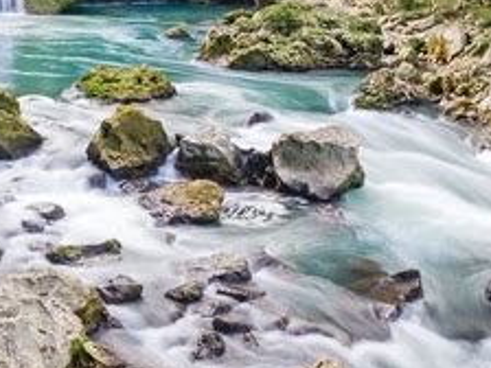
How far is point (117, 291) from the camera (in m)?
5.135
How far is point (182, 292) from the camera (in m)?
5.168
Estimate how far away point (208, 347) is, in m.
4.576
